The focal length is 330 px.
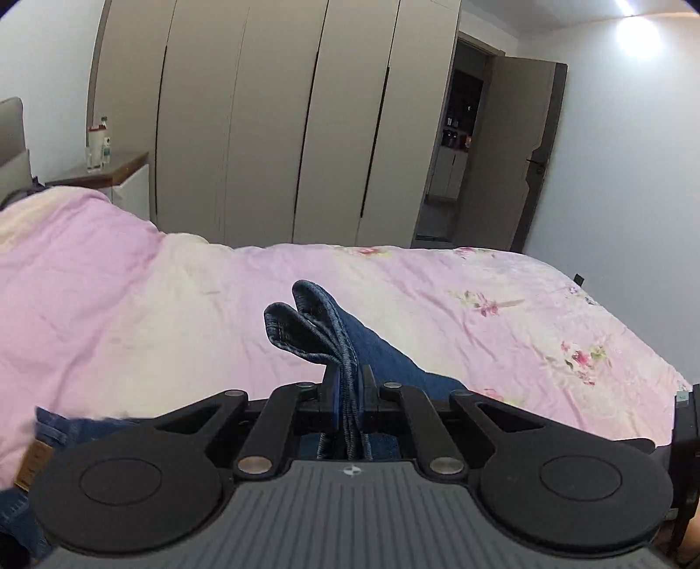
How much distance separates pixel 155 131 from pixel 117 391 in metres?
1.66

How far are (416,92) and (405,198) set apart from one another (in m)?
0.73

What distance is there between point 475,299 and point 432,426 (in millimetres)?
804

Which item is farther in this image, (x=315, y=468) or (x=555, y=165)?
(x=555, y=165)

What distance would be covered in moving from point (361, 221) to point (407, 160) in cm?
51.4

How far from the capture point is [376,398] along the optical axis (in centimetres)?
10.3

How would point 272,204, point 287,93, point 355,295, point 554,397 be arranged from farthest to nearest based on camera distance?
point 272,204, point 287,93, point 355,295, point 554,397

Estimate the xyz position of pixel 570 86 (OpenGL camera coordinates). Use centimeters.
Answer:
(175.0, 166.4, -177.5)

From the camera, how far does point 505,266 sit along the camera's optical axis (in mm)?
1074

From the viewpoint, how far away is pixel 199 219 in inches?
69.76

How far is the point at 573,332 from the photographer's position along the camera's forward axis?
77.9cm

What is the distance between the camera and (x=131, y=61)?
3.688 feet

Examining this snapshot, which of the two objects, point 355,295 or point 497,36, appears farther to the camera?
point 497,36

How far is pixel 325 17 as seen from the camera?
4.407 feet

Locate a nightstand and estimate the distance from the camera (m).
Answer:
(110, 169), 0.995 m

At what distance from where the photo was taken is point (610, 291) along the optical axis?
5.698 feet

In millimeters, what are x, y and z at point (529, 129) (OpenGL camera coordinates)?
(1470, 1366, -2182)

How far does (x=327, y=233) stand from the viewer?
82.17 inches
